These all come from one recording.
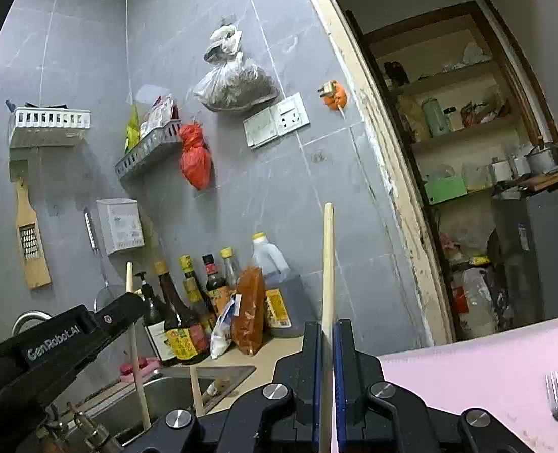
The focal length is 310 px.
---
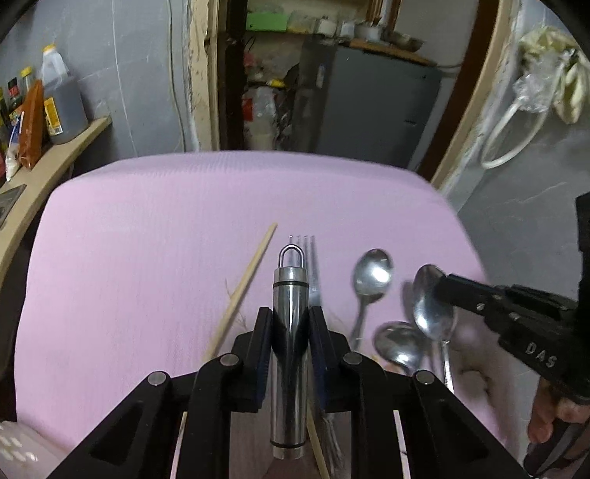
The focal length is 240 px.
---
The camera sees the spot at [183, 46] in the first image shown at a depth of 0.887 m.
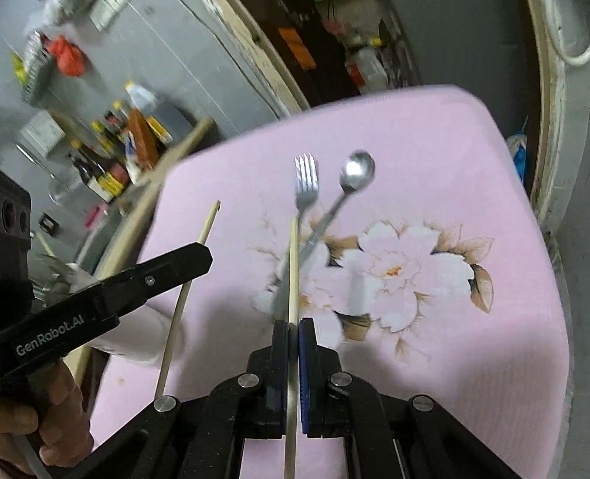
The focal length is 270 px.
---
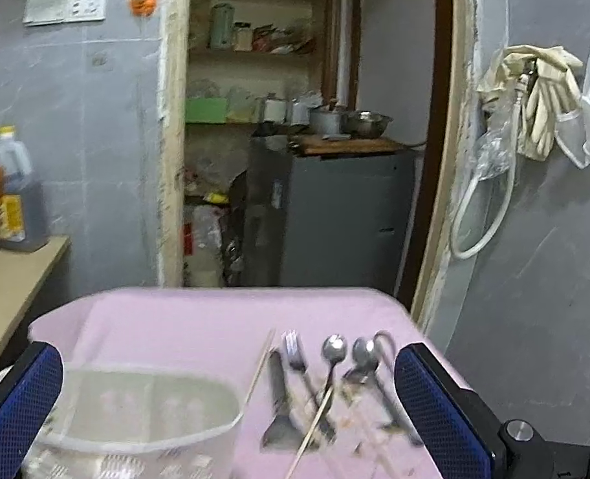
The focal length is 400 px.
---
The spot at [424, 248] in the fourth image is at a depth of 1.110 m.
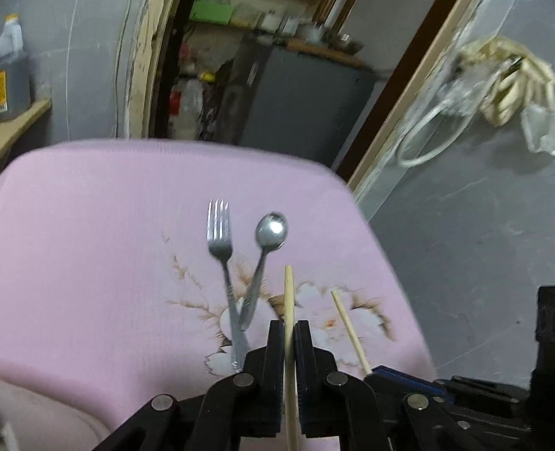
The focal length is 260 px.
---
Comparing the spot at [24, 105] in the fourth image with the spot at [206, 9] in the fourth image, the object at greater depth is the spot at [206, 9] in the fourth image.
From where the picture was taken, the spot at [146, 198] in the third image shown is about 0.561 m away.
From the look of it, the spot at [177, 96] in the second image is 0.398 m from the camera.
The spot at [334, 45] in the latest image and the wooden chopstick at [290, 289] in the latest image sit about 1.178 m from each other.
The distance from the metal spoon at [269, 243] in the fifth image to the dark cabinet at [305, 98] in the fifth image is 0.870 m.
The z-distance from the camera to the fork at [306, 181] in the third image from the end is 0.296 m.
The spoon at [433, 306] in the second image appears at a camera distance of 0.150 m.
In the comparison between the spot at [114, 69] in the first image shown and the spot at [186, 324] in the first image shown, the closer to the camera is the spot at [186, 324] in the first image shown.
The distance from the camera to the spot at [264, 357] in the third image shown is 0.094 m.
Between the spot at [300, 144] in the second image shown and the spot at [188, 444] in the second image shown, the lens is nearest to the spot at [188, 444] in the second image shown.
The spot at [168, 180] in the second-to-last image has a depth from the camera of 0.805 m.
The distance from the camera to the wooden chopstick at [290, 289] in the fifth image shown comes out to 0.141 m.
